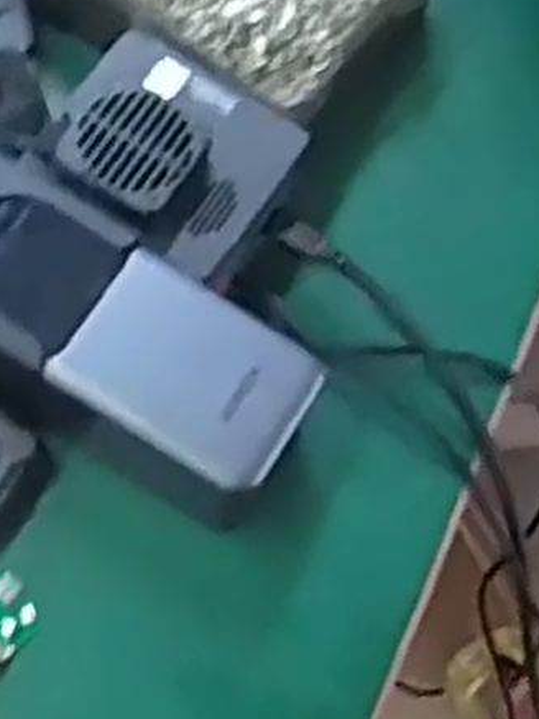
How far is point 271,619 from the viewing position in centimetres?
41.5

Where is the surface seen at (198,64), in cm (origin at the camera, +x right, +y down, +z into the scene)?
(-2.6, -10.3, 45.1)

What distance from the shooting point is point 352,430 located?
444mm

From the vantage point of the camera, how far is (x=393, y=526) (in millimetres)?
435

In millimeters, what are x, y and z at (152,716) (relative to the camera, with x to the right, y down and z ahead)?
(-38, 116, 405)

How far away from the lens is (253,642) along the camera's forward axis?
0.413 metres

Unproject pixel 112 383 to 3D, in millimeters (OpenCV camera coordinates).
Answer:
(-49, 8, 392)

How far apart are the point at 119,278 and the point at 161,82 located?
82 mm

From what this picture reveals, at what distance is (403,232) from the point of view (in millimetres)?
494

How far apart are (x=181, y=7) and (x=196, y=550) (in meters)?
0.205

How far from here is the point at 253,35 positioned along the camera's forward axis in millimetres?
474

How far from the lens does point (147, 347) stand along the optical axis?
39.7 cm

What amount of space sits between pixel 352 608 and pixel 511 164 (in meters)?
0.194

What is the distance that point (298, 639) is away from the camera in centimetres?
41.4

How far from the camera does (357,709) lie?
40.8 centimetres
